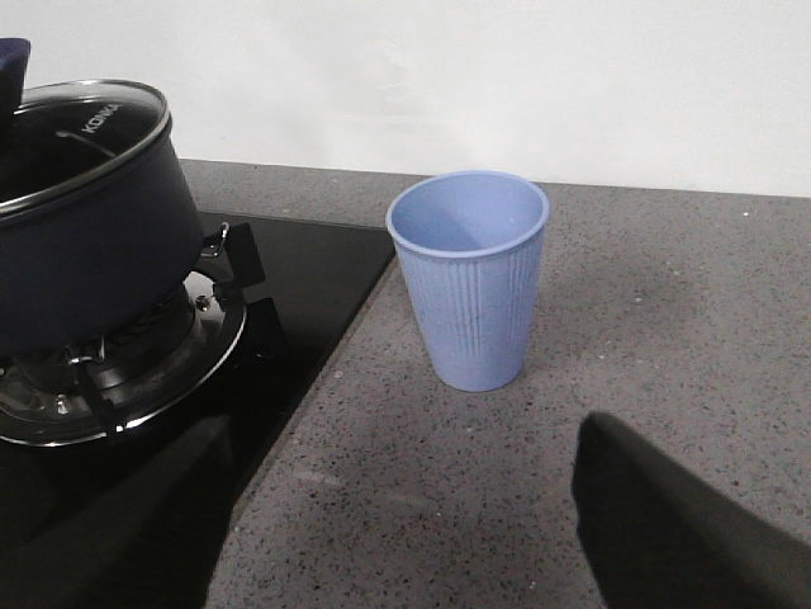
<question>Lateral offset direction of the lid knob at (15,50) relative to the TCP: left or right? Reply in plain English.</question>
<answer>To reach the lid knob at (15,50), the hand has to go left.</answer>
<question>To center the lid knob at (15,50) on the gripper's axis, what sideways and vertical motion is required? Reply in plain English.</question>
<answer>In the end effector's frame, pointing the fingers straight at the lid knob at (15,50) calls for a shift of 19.7 centimetres to the left and 7.4 centimetres up.</answer>
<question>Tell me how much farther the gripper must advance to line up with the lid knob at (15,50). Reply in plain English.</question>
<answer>Ignoring sideways offset, the lid knob at (15,50) is ahead of the fingertips along the gripper's axis by 24.4 centimetres.</answer>
